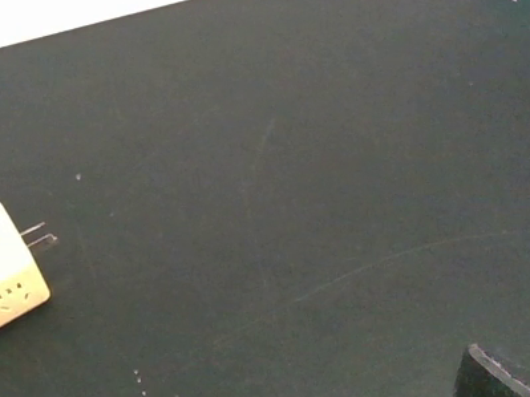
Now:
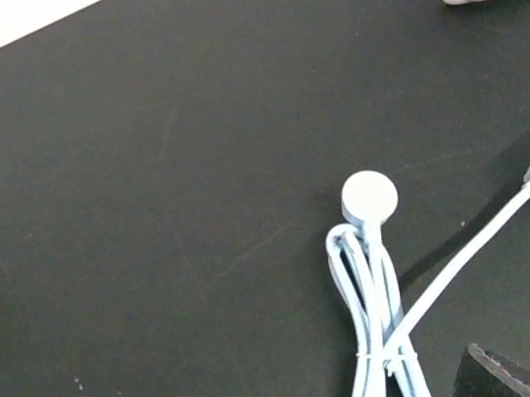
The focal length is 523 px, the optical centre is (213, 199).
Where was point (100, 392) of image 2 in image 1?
[157, 390]
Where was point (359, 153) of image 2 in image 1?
[457, 208]
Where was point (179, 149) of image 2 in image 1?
[273, 162]
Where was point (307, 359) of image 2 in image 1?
out of view
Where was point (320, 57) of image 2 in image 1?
[430, 100]
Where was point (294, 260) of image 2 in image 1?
[372, 303]
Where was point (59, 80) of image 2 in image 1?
[163, 66]
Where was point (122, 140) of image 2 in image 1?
[217, 140]
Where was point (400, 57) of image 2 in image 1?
[513, 117]
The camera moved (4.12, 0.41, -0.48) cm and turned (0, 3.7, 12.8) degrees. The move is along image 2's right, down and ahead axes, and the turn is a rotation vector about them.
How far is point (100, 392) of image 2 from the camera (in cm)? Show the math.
In image 1: (157, 390)
Lens distortion: small
Corrected for the turn = (157, 390) rotated by (0, -3.7, -12.8) degrees = (167, 403)
Disparity in x = 167 - 100 = 67 px
Pixels from centre = 167 - 213 = -46 px
Depth = (focal length * move right - pixels from centre * move ahead) / disparity = (523 * 4.12 - (-46) * (-0.48)) / 67 = (2154.76 - 22.08) / 67 = 2132.68 / 67 = 31.8 cm
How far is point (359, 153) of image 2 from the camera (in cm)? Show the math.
In image 1: (457, 208)
Lens distortion: small
Corrected for the turn = (457, 208) rotated by (0, -3.7, -12.8) degrees = (413, 159)
Disparity in x = 413 - 359 = 54 px
Pixels from centre = 413 - 213 = 200 px
Depth = (focal length * move right - pixels from centre * move ahead) / disparity = (523 * 4.12 - 200 * (-0.48)) / 54 = (2154.76 - (-96)) / 54 = 2250.76 / 54 = 41.7 cm
